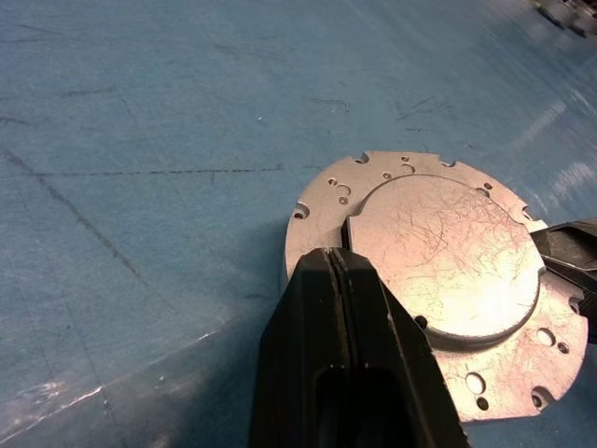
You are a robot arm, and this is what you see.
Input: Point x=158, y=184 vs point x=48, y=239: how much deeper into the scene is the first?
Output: ~27 millimetres
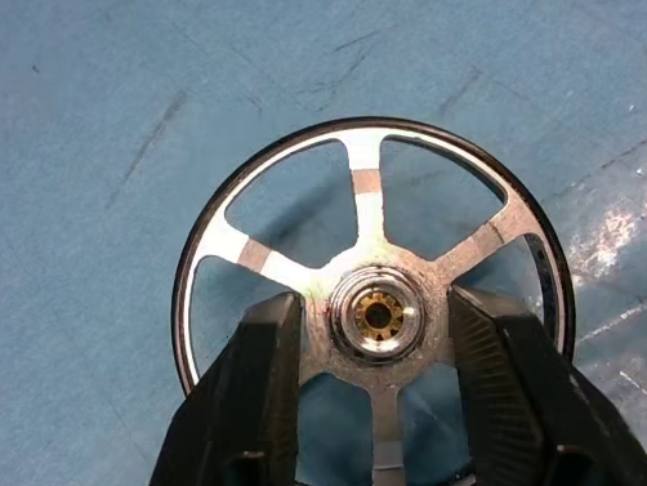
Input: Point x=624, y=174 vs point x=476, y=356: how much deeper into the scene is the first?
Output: ~38 millimetres
